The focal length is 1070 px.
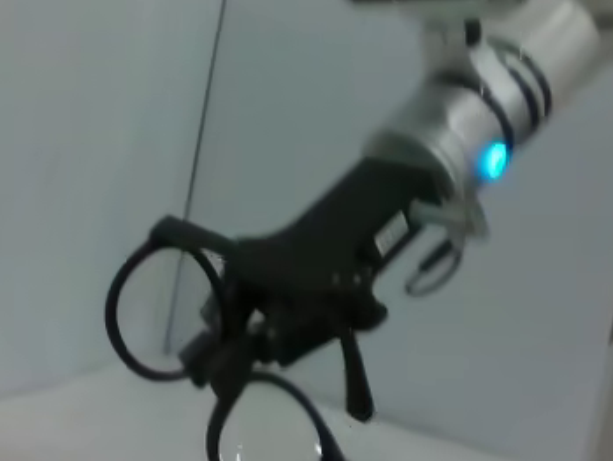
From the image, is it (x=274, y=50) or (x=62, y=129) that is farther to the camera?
(x=274, y=50)

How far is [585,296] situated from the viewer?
2.925ft

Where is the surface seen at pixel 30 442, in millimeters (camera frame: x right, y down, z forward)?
(-185, 143, 711)

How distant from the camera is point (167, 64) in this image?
91.5 centimetres

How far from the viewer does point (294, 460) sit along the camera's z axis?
2.582 feet

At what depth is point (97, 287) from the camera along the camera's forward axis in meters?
0.88

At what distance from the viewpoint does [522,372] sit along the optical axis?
0.91 m

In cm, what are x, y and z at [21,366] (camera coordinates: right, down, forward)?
(-21.5, 10.3, 79.9)

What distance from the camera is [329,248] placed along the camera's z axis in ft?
1.65

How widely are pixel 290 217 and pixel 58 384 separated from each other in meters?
0.26

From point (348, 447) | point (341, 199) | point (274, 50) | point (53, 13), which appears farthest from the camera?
point (274, 50)

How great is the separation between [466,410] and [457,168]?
43.3 cm

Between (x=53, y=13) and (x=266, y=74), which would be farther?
(x=266, y=74)

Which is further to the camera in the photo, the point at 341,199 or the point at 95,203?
the point at 95,203

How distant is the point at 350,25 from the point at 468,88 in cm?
40.3

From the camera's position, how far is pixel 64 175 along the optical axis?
80.0 cm

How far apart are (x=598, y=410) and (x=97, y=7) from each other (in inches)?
20.27

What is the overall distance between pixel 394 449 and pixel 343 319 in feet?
1.27

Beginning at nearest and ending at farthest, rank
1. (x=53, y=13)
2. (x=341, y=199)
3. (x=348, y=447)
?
(x=341, y=199) < (x=53, y=13) < (x=348, y=447)

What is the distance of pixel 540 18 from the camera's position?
58.4 cm

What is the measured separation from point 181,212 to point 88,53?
242mm

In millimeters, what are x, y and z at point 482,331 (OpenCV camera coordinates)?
(147, 85, 918)

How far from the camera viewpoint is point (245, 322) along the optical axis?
50.1 centimetres
